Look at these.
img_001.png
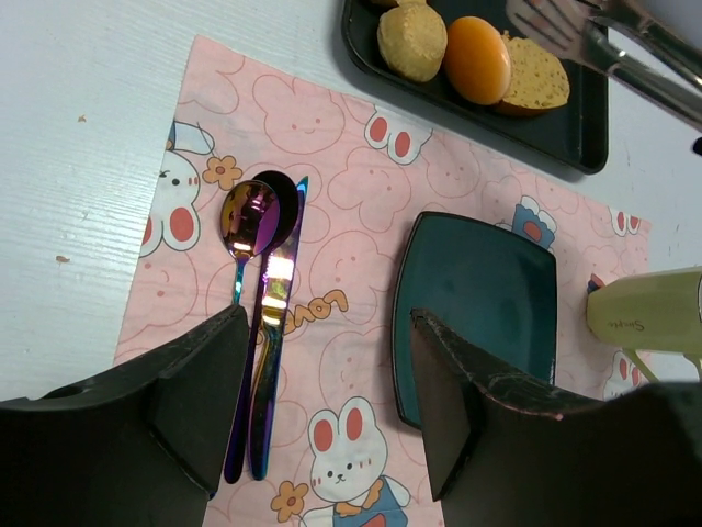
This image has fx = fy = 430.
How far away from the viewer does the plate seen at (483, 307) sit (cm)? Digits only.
37.8
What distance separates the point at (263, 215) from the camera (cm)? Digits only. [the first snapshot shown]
28.7
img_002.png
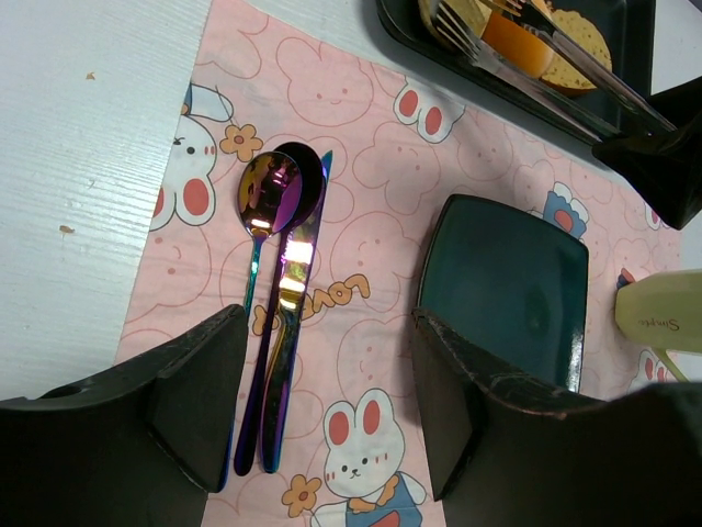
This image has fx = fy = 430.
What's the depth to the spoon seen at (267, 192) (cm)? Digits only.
25.6
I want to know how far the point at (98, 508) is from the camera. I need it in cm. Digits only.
6.5
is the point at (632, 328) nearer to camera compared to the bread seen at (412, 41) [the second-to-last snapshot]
No
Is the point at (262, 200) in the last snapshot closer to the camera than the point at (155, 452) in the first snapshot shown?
No
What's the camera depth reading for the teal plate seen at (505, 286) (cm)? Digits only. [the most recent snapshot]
35.3
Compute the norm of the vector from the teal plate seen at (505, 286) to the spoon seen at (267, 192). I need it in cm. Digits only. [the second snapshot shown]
21.1
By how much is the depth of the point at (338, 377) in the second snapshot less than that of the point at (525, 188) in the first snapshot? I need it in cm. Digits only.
15.2
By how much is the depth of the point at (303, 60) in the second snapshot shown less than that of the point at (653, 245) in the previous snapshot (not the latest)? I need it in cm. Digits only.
24.2
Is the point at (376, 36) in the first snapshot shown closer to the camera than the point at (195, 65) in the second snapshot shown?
No
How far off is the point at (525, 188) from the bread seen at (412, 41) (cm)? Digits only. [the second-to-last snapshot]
19.4
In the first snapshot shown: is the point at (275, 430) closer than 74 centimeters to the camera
Yes
